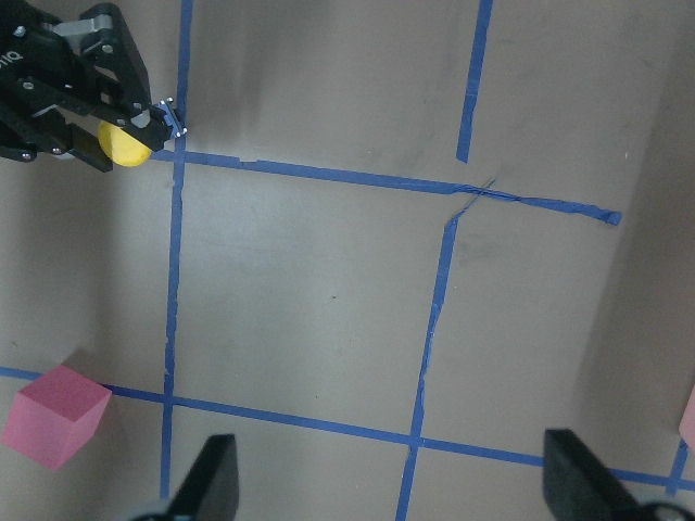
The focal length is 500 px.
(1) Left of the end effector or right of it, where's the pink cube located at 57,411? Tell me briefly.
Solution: My answer: left.
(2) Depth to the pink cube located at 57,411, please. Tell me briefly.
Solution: Roughly 0.445 m.
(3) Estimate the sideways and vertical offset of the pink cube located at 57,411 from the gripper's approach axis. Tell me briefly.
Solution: Go 0.274 m left and 0.104 m down.
